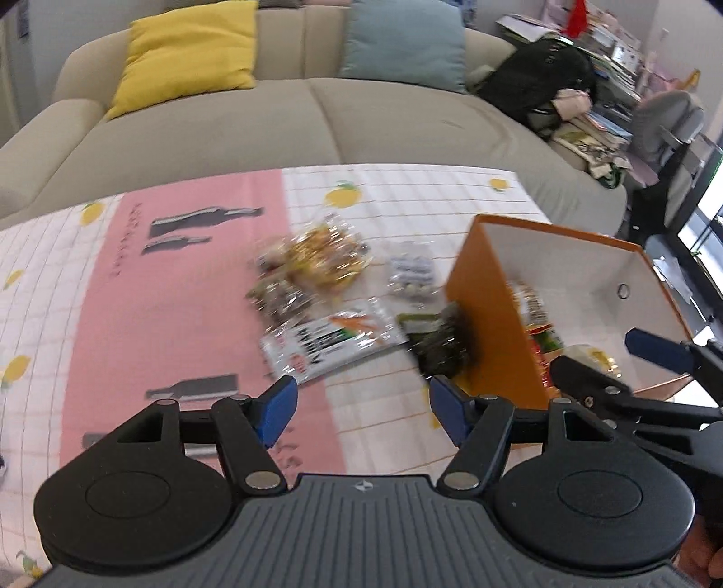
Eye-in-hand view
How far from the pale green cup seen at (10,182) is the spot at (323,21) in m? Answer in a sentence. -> I don't see a pale green cup.
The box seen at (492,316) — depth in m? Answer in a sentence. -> The depth is 0.291 m.
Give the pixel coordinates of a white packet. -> (334,343)
